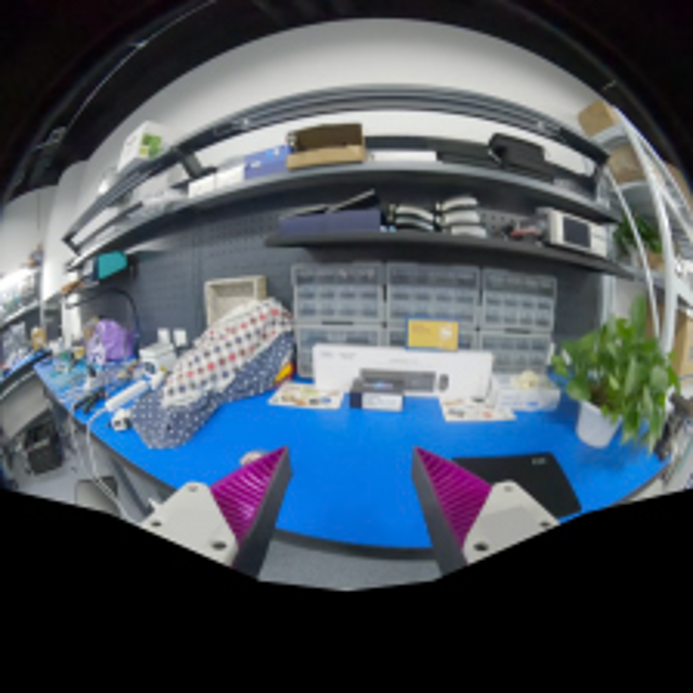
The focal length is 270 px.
- How far back from the lens is the grey wall panel at (419, 255), in centimetres?
= 89
- Depth of the point at (137, 289) from the viewer, in centimetres?
= 123
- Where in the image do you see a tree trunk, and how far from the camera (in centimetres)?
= No tree trunk visible.
- For the log: distance between the point at (205, 249) and the point at (146, 301), in centimetres?
= 57
